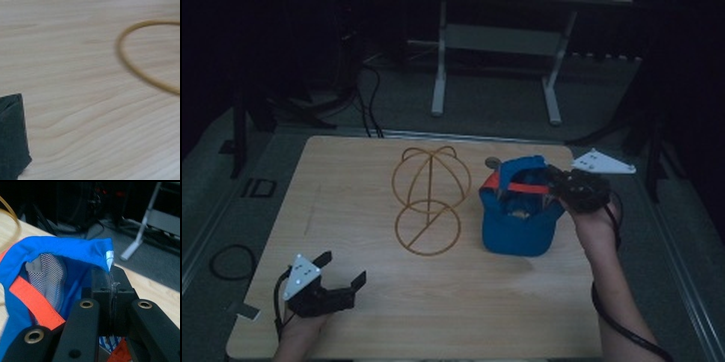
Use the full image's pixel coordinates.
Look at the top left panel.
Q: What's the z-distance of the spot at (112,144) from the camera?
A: It's roughly 18.7 centimetres from the lens.
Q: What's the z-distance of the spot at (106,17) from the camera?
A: It's roughly 35.7 centimetres from the lens.
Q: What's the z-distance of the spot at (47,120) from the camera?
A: It's roughly 20.5 centimetres from the lens.
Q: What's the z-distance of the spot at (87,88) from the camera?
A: It's roughly 23.5 centimetres from the lens.
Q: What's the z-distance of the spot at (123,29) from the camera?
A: It's roughly 33.1 centimetres from the lens.
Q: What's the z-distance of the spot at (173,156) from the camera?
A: It's roughly 17.9 centimetres from the lens.
